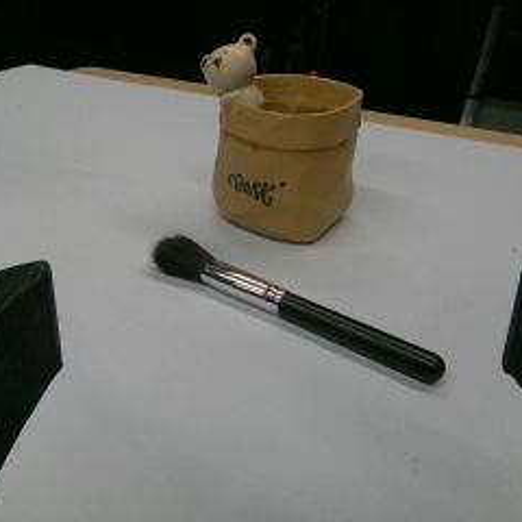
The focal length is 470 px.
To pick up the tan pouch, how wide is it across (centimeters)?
7
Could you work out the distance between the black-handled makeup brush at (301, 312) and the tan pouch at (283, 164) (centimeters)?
8
